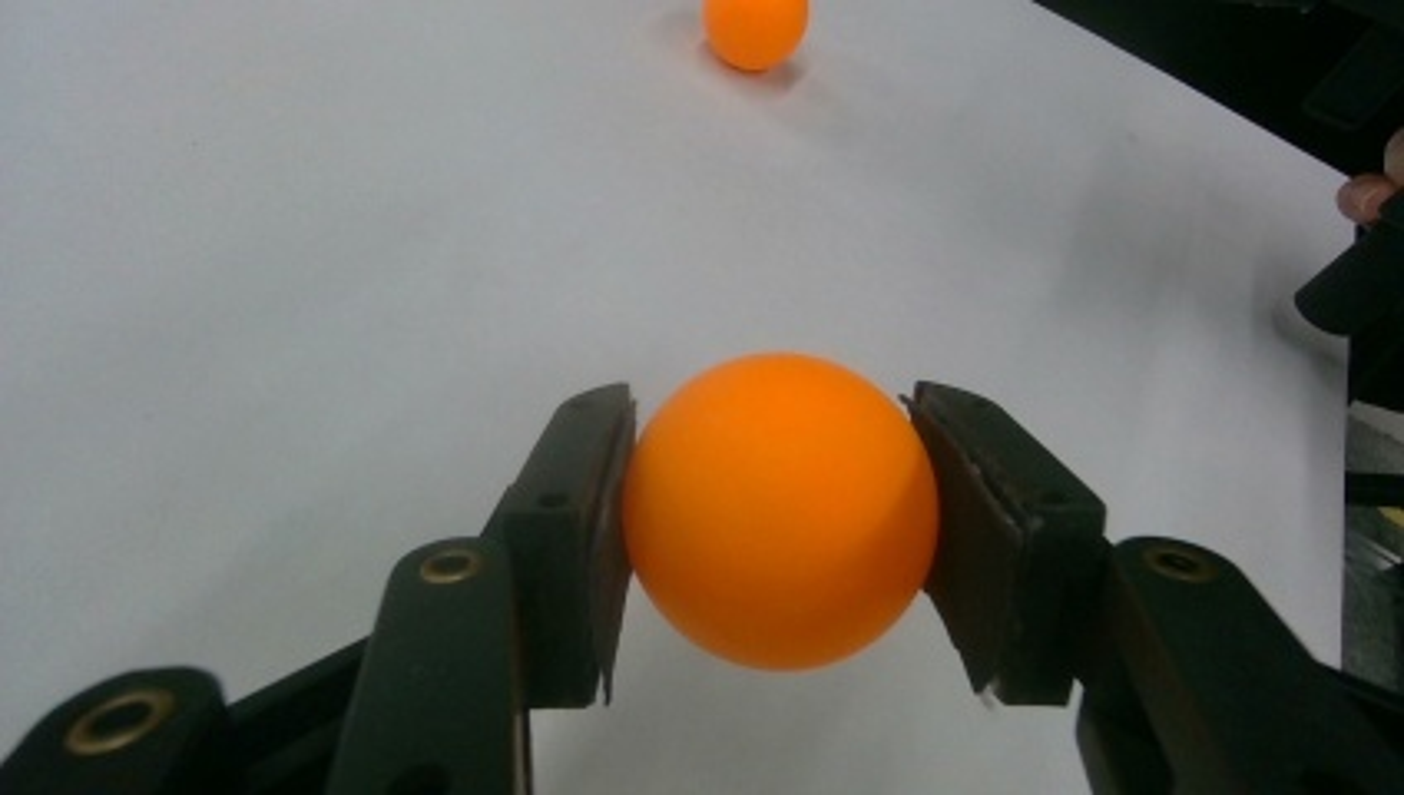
Width of the orange ball located at <783, 518> please. Answer in centimetres.
approx. 3.5 cm
